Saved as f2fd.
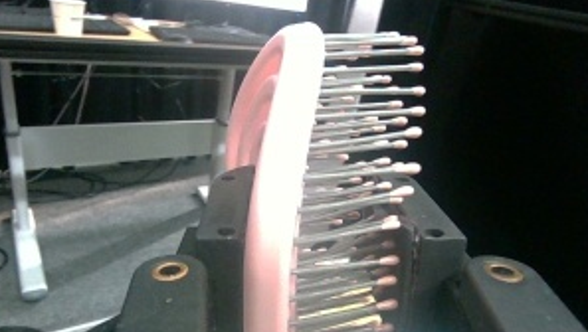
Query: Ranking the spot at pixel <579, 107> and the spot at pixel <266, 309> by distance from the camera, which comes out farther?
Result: The spot at pixel <579, 107>.
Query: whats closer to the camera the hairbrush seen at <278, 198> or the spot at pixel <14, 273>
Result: The hairbrush seen at <278, 198>.
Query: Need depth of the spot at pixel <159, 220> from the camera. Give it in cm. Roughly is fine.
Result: 172 cm.
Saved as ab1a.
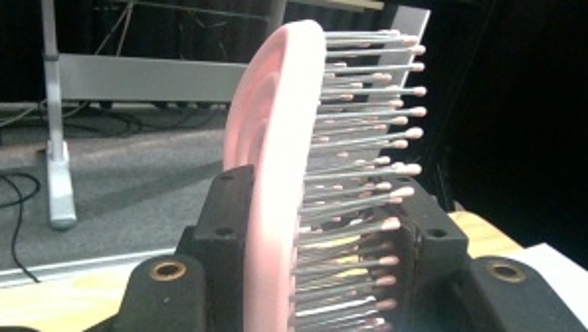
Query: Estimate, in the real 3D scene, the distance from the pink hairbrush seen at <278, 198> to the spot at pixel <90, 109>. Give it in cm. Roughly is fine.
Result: 205 cm.
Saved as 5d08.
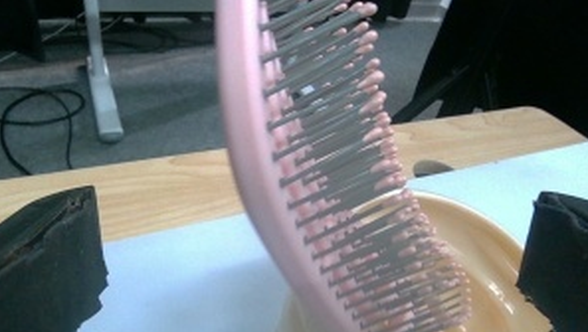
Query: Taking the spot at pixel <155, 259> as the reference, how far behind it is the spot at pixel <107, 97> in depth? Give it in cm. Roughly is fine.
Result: 114 cm.
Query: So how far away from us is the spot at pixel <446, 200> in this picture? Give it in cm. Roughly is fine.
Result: 19 cm.
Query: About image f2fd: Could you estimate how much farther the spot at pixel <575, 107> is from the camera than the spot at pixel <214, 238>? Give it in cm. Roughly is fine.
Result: 101 cm.
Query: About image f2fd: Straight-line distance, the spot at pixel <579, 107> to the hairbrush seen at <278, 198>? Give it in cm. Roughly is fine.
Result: 123 cm.
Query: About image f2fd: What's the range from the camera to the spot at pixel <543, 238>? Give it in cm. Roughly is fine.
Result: 118 cm.
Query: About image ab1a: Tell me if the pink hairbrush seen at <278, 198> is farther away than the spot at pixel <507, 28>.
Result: No.
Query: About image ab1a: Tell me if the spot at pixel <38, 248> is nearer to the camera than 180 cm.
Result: Yes.
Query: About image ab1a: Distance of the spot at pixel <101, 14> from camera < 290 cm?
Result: Yes.
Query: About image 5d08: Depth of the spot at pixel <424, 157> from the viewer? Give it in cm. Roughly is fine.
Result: 43 cm.
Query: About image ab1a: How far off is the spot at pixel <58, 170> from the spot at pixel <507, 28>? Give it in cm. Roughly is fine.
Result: 146 cm.
